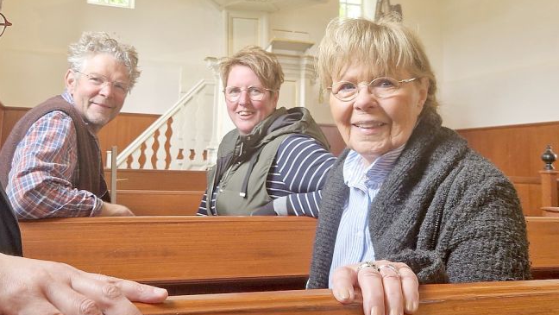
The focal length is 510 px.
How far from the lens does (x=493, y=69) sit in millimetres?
9732

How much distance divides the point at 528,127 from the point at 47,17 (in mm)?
8270

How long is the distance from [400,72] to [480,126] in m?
9.39

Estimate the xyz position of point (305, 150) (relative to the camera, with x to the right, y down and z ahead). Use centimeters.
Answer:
(10, -3, 200)

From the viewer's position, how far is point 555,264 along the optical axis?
209cm

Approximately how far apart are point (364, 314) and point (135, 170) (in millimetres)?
5010

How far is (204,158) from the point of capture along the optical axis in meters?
6.66

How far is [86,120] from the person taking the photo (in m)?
2.10

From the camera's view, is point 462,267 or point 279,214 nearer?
point 462,267

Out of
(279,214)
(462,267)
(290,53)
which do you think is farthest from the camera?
(290,53)

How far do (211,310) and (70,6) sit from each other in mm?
8652

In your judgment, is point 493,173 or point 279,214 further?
point 279,214

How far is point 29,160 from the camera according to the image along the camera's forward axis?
163 cm

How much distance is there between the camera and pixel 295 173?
6.49 ft

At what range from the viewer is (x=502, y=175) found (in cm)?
111

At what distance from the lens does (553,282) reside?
0.84m

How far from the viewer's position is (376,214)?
1192 mm

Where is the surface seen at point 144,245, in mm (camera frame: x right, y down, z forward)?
(-431, 280, 1591)

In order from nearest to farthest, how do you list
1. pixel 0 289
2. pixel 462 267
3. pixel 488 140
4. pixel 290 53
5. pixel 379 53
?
pixel 0 289 < pixel 462 267 < pixel 379 53 < pixel 290 53 < pixel 488 140

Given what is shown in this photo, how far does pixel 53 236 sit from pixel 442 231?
114 centimetres

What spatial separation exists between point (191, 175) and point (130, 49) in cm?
341

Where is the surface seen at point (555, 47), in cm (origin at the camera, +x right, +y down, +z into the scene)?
(444, -178, 864)

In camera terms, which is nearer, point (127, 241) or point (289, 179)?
point (127, 241)
